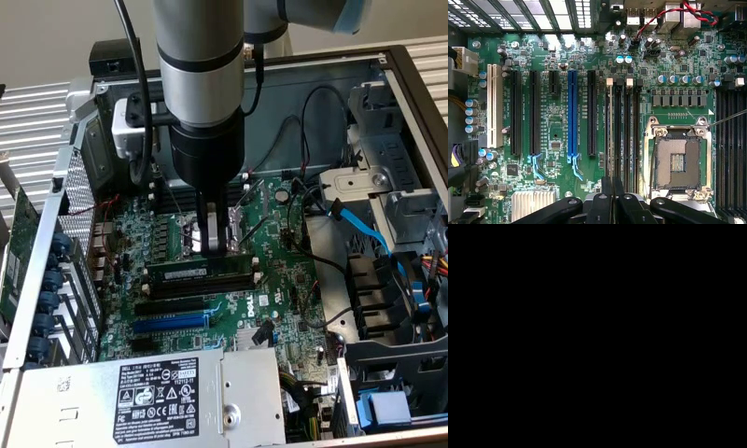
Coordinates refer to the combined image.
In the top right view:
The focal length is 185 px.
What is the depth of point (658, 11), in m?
0.190
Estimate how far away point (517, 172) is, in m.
0.201
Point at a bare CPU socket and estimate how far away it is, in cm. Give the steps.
Position in the image: (678, 161)
Edge pixels: (677, 138), (677, 188)
Apparent size = 188 − 138 = 50 px
Real size ≈ 5.7 cm
Depth = focal length × real size ÷ apparent size = 185 × 5.7 ÷ 50 = 21.1 cm
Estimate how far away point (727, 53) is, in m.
0.205
